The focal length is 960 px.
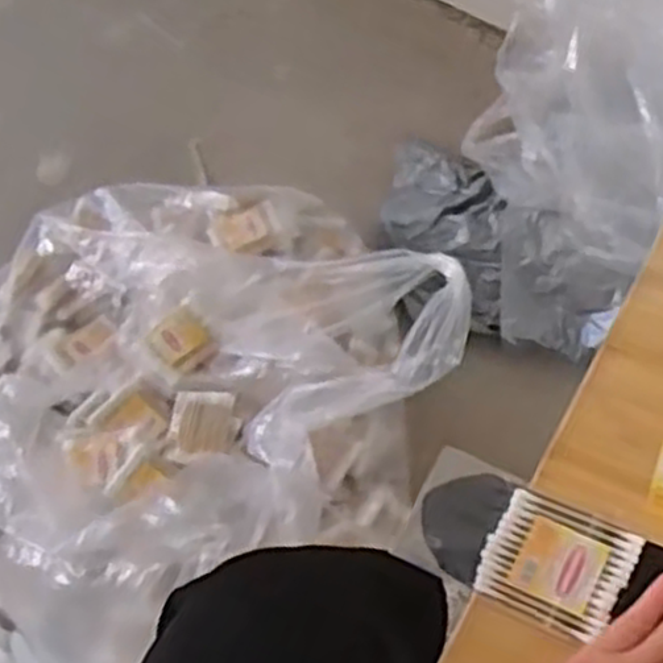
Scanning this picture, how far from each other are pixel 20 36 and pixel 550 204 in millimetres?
816

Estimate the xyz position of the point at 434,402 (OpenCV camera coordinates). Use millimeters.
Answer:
(120, 82, 1091)

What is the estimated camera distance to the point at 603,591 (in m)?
0.481

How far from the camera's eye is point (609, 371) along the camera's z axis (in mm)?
525

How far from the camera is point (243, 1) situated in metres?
1.368

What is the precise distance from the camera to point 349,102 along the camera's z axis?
1.281 m

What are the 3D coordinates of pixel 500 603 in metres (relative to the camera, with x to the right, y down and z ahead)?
(0.088, 0.142, 0.489)

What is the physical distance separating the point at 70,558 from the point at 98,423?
0.218 metres

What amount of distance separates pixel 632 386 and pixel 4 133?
109.7cm

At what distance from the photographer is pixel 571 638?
475 mm

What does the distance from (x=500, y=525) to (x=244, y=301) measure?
57.9cm

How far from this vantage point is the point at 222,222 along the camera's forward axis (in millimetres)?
1068

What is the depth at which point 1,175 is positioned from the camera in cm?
140.3

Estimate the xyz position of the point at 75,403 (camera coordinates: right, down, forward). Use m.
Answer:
(-0.250, 0.074, 1.020)

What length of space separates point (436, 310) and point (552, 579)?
36.6cm

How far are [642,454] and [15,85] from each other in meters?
1.195

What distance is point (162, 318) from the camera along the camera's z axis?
101.5 centimetres

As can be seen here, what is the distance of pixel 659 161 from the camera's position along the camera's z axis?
0.770 m
